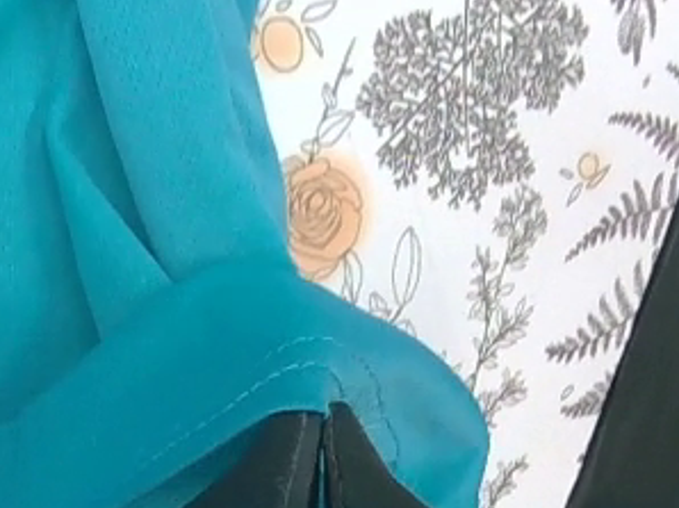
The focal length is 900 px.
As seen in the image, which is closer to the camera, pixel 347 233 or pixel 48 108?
pixel 48 108

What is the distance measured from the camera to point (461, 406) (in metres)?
0.20

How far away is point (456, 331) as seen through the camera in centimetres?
25.0

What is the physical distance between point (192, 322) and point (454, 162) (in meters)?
0.10

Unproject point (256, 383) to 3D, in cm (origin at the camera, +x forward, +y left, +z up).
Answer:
(15.2, 1.4, -2.2)

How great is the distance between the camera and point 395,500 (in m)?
0.10

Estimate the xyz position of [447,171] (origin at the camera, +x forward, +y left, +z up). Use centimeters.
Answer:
(24.4, -2.9, 2.2)

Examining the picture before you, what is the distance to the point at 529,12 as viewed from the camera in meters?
0.25

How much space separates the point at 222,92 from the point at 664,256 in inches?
6.48

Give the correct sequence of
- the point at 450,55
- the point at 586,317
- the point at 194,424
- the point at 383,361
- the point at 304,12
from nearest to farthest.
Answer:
the point at 194,424
the point at 383,361
the point at 304,12
the point at 450,55
the point at 586,317

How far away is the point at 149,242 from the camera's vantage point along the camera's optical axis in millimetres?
193

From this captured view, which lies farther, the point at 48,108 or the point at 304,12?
the point at 304,12

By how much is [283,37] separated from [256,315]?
8.3 centimetres

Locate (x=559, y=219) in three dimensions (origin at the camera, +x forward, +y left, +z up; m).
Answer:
(0.263, -0.064, 0.010)

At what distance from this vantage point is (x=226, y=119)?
186 millimetres

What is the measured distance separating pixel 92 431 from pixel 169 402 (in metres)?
0.02

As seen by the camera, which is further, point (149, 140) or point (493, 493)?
point (493, 493)

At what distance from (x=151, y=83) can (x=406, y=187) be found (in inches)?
3.17

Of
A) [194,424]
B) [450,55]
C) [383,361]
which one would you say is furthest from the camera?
[450,55]

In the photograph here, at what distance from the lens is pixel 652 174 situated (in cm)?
27.9

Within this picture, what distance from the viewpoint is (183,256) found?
0.19 meters

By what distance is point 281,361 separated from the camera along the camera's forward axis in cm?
15.3
